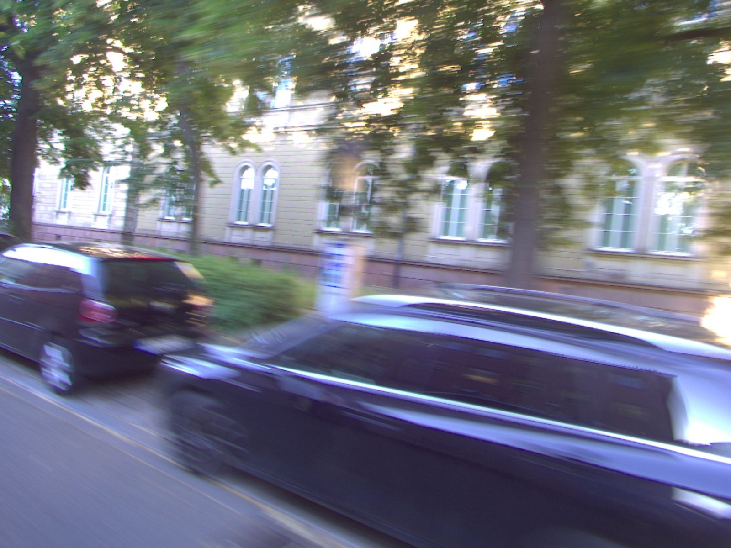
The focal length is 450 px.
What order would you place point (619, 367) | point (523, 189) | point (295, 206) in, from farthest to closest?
point (295, 206), point (523, 189), point (619, 367)

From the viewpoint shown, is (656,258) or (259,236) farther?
(259,236)

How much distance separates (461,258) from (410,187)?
9578 mm

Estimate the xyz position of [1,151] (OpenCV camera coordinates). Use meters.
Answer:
(-14.23, -4.61, 18.04)

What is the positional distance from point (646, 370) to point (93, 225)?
36190mm

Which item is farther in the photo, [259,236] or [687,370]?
[259,236]

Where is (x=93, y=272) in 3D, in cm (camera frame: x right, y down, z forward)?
(-271, -1, 455)

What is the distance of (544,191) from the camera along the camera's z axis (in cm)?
615

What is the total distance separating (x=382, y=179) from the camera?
805 cm

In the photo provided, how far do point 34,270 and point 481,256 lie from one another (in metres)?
16.0

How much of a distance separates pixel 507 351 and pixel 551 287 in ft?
52.9

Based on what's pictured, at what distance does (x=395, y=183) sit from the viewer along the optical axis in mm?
8333

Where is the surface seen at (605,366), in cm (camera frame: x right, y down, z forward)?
(112, 42, 208)

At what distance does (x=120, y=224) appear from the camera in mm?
30289

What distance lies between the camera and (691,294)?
1479 cm

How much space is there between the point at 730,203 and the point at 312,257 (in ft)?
57.3

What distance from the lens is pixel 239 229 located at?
1010 inches

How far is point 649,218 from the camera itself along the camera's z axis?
51.5ft

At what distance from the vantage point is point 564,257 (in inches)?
669

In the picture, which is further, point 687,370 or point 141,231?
point 141,231

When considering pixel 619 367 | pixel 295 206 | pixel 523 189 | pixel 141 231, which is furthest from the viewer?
pixel 141 231

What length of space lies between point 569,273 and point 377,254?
8.31 m

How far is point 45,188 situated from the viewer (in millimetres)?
35648
